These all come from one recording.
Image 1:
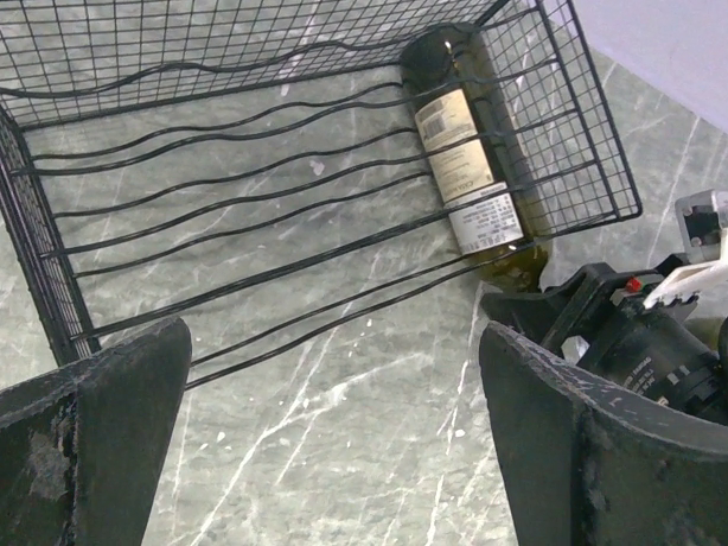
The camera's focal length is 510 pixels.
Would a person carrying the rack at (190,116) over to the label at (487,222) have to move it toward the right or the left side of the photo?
Right.
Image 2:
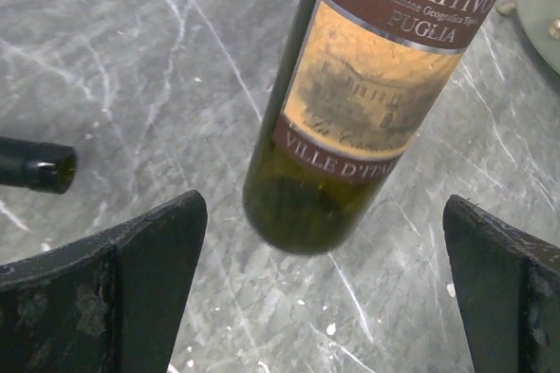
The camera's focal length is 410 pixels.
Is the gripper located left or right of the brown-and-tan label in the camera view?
Left.
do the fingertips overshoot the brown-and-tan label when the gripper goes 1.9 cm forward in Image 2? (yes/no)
No.
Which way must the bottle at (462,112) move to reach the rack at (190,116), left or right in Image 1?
Left.
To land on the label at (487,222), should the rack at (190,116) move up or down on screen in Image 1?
Down.
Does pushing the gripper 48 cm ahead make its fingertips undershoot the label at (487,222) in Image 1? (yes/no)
No.
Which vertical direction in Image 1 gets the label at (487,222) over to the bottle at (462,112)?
Up.
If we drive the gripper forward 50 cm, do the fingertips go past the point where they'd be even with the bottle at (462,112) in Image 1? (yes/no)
Yes.
